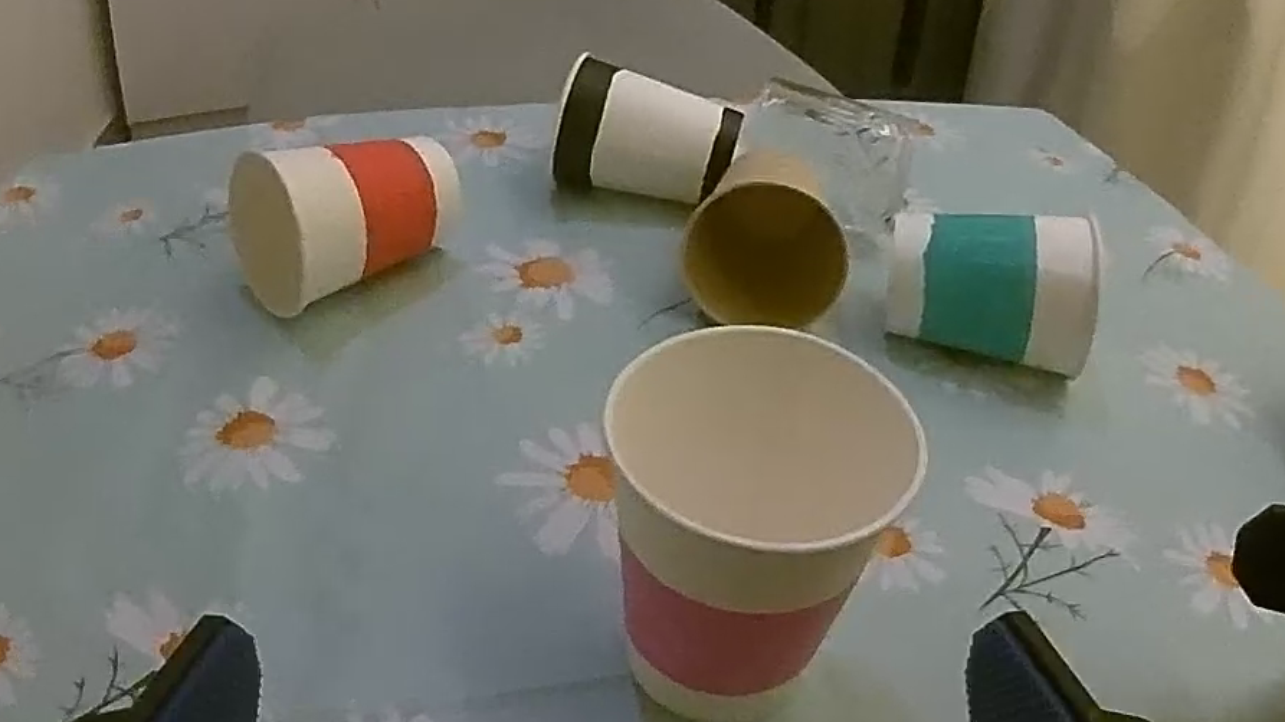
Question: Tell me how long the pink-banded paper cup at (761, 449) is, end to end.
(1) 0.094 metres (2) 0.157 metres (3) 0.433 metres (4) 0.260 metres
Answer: 1

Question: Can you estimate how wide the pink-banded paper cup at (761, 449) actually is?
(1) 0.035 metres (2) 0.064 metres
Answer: 2

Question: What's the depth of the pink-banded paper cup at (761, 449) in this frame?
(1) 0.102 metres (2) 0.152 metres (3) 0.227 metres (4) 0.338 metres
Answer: 3

